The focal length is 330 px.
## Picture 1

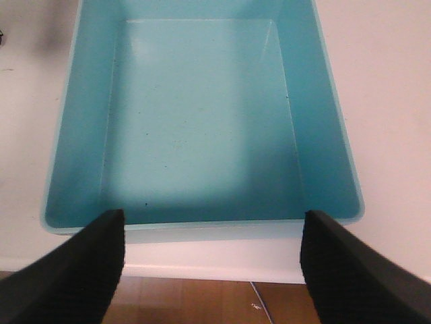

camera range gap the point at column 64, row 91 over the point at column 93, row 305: 0.194 m
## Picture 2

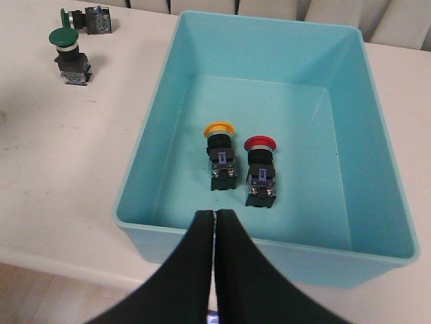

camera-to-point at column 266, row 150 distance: 0.376 m
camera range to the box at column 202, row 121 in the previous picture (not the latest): 0.386 m
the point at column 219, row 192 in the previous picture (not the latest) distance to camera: 0.351 m
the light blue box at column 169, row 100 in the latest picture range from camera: 0.403 m
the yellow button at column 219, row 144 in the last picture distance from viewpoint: 0.384 m
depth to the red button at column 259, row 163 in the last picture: 0.370 m
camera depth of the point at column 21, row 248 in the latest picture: 0.347 m
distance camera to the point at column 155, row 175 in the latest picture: 0.366 m
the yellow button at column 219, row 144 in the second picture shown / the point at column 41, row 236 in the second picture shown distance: 0.216 m
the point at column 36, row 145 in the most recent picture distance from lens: 0.429 m
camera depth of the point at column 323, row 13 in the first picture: 0.477 m
